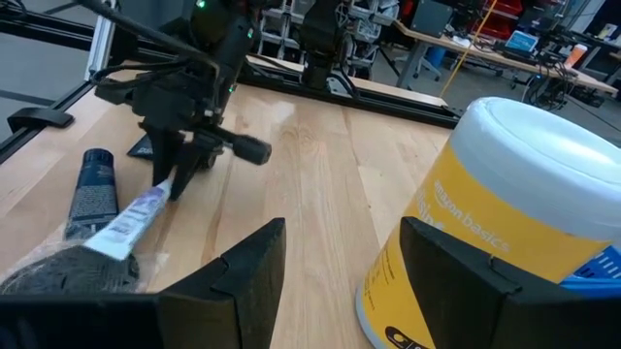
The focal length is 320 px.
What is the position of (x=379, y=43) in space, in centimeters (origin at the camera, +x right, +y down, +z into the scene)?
(47.4, -93.1, 220.1)

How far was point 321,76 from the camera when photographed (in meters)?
0.631

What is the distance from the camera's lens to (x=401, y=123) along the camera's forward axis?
0.668 meters

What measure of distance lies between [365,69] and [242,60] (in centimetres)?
207.1

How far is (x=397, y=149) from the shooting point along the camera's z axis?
0.572 meters

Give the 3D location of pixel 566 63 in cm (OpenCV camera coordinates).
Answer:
(208.3, -92.0, 255.2)

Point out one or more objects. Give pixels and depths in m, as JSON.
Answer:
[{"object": "white tube", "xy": [127, 225], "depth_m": 0.287}]

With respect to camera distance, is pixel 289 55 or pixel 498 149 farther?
pixel 289 55

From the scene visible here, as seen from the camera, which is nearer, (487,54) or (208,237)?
(208,237)

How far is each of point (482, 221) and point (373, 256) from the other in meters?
0.198

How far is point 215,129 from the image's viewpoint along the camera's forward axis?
1.088ft

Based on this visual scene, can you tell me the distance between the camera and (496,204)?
0.554 feet

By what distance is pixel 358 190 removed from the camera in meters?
0.450

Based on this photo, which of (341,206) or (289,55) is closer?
(341,206)

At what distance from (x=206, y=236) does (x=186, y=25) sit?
0.650 ft

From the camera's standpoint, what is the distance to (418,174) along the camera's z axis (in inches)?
20.69

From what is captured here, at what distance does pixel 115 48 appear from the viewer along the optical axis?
54.3 cm

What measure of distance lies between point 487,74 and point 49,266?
541.2 centimetres
